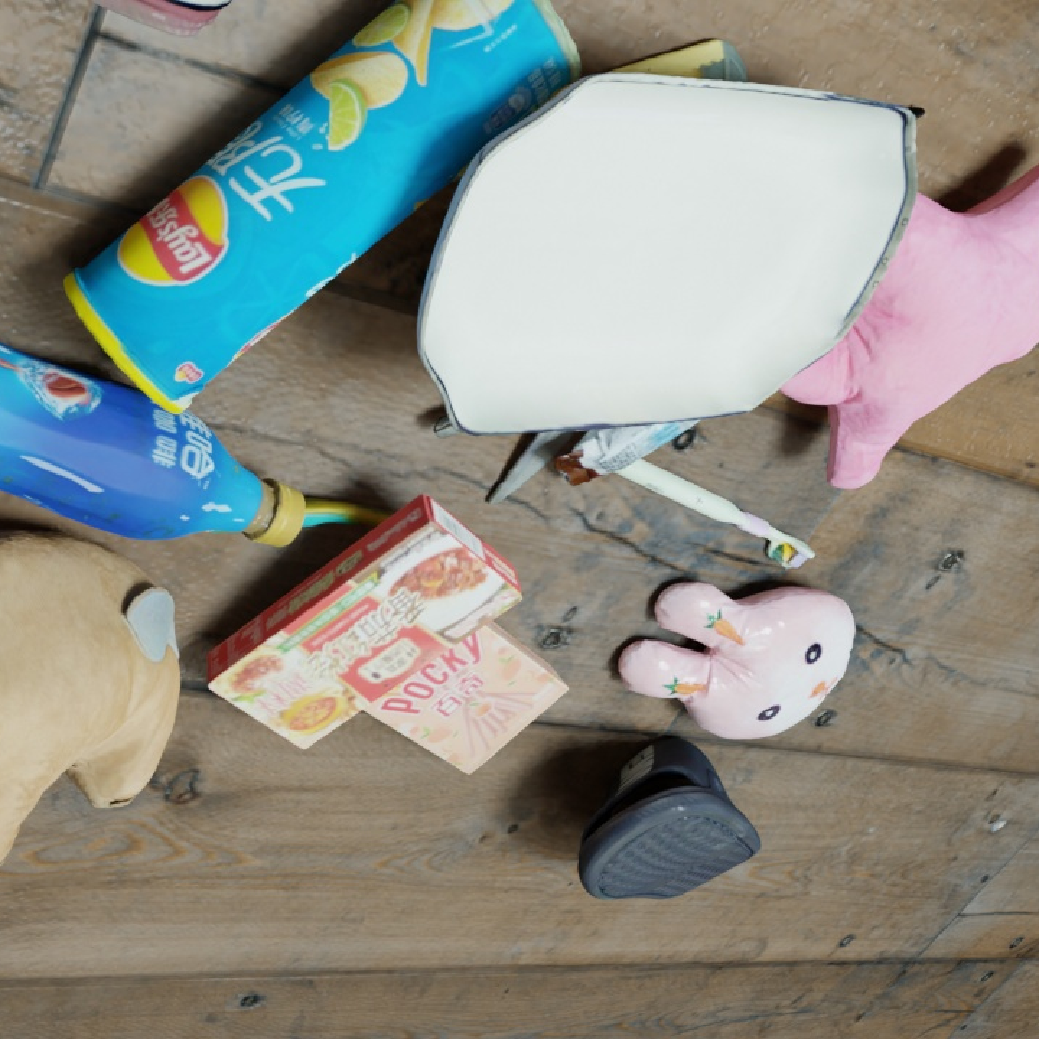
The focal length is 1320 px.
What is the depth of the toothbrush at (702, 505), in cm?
76.9
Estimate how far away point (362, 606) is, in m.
0.662
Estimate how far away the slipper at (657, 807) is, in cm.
91.1
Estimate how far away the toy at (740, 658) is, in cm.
84.6
